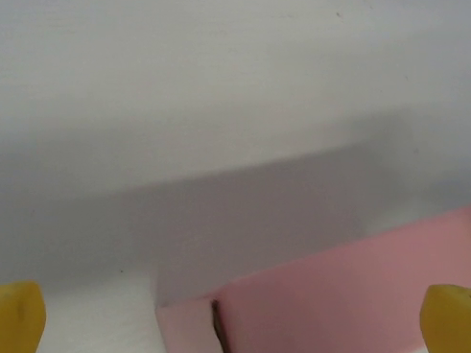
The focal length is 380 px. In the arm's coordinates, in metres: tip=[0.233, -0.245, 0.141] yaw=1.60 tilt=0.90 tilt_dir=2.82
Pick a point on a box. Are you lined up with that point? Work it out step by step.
Box: pixel (334, 300)
Going straight down, the gripper lands at: (140, 304)
Error right in the image: about 0.048 m
Error up in the image: about 0.001 m
Image right, in the arm's axes = (cos(yaw), sin(yaw)) = (cos(1.60), sin(1.60)) = (-0.029, 1.000)
Image up, in the arm's axes = (-sin(yaw), cos(yaw)) = (-1.000, -0.029)
Move = error right * image right + error up * image up = 0.048 * (-0.029, 1.000) + 0.001 * (-1.000, -0.029) = (-0.002, 0.048) m
New position = tip + move = (0.233, -0.245) + (-0.002, 0.048) = (0.231, -0.197) m
Length of the move = sqrt((-0.002)^2 + 0.048^2) = 0.048 m
Lined up (within 0.02 m)? 0.048 >= 0.02, so no
